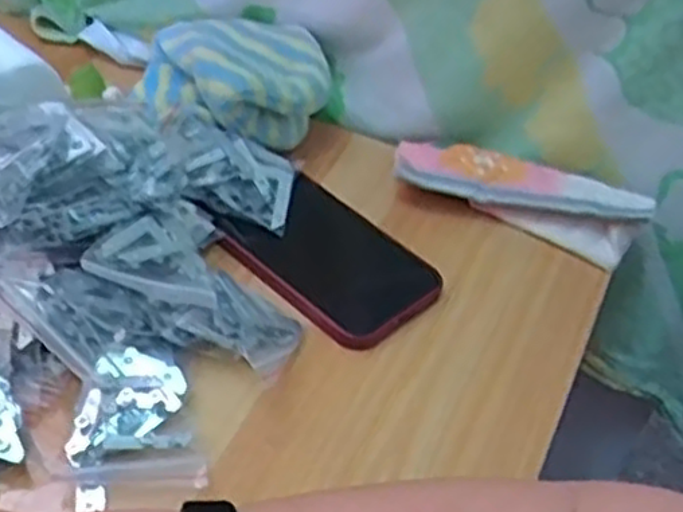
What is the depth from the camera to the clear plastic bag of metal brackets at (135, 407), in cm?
40.5
